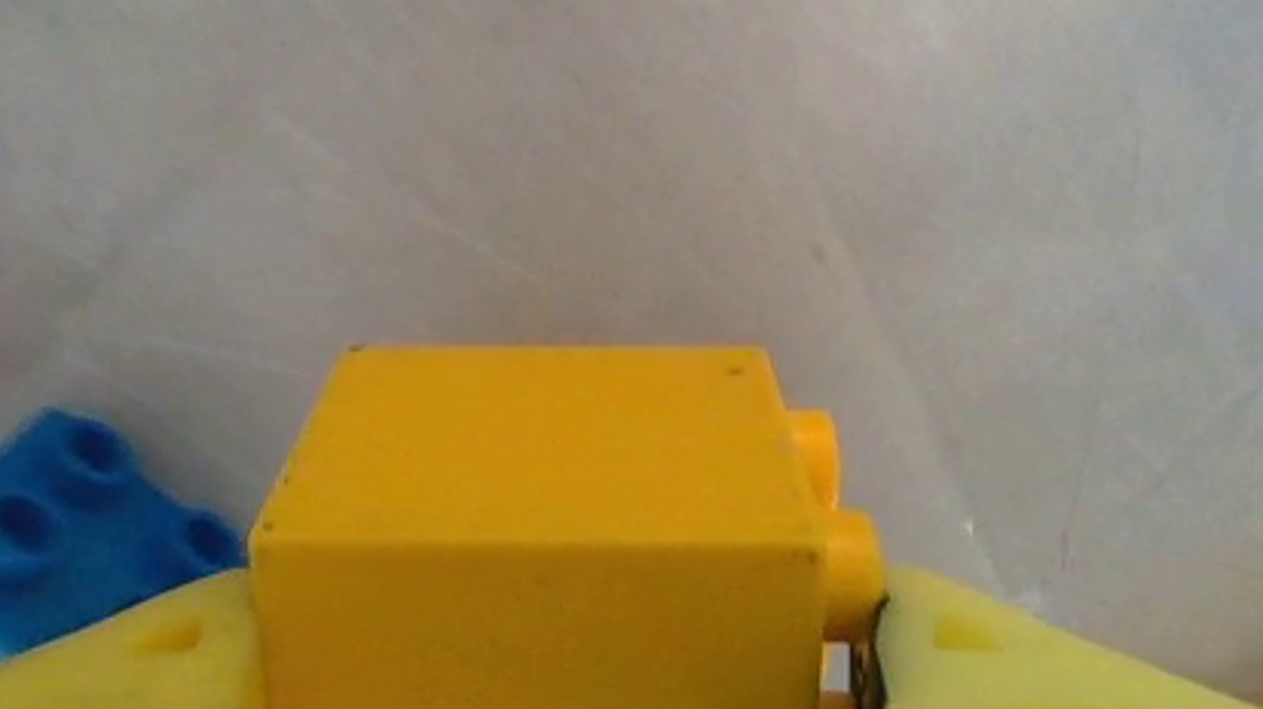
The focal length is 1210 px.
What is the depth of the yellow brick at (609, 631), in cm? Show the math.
True span ≈ 3.7 cm
Edge pixels: (258, 631), (824, 631)
Span in pixels = 824 - 258 = 566 px
Depth = focal length * true span / span in pixels = 1210 * 3.7 / 566 = 7.9 cm
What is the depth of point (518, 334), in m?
0.132
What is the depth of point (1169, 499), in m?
0.130
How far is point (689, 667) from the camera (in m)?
0.078
